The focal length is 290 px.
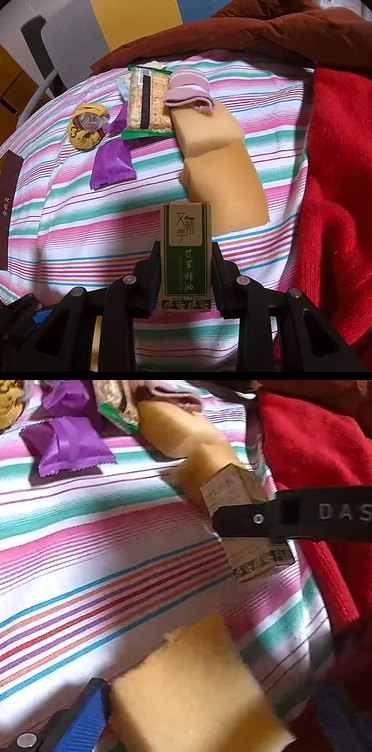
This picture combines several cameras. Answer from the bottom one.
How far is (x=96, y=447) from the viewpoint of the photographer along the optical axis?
7.01 inches

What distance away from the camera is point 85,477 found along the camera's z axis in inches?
7.39

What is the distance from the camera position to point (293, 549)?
0.777ft

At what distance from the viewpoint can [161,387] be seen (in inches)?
8.40

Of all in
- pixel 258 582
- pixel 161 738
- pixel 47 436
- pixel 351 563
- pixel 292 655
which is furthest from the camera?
pixel 351 563

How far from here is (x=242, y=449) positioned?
31.4 cm

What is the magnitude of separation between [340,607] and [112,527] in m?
0.191

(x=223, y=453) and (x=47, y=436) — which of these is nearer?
(x=47, y=436)

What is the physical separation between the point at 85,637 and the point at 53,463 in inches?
4.25

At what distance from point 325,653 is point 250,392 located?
45.8cm

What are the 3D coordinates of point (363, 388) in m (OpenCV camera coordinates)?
(0.237, -0.261, 0.292)

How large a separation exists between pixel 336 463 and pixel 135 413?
203mm

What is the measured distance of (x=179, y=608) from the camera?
16.9cm

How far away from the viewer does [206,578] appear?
189 millimetres

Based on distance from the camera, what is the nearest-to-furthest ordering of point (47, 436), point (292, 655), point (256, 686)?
point (256, 686)
point (47, 436)
point (292, 655)

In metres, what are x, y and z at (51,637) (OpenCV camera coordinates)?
(-0.066, 0.032, 0.125)

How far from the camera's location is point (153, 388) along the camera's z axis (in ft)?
0.693

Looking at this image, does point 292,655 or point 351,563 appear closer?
point 292,655

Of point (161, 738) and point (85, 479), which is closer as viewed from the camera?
point (161, 738)

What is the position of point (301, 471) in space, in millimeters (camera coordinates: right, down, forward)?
(118, -103, 273)

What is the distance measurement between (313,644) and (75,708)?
17.8 centimetres

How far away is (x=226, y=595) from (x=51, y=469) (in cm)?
14.2

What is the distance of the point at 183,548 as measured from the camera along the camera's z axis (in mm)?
194
